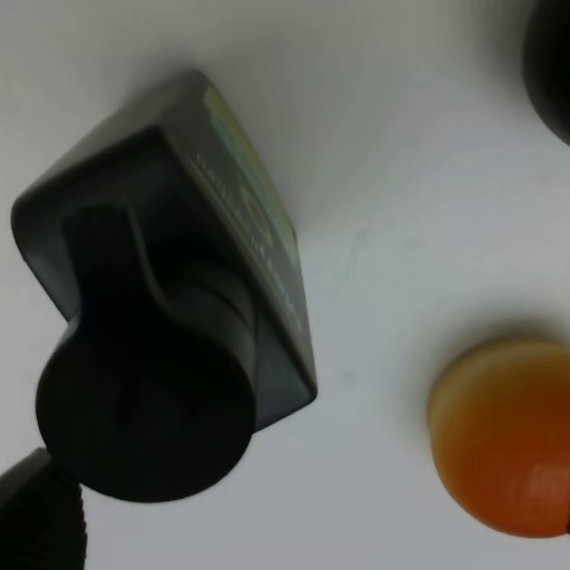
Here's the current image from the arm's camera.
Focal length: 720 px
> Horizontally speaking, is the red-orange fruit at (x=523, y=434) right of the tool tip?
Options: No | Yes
Yes
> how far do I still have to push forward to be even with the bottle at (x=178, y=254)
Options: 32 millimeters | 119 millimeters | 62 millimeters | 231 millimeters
32 millimeters
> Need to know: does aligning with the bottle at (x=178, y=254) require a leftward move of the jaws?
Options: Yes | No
Yes
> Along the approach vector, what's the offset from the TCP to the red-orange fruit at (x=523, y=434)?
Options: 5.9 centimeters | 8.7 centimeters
8.7 centimeters
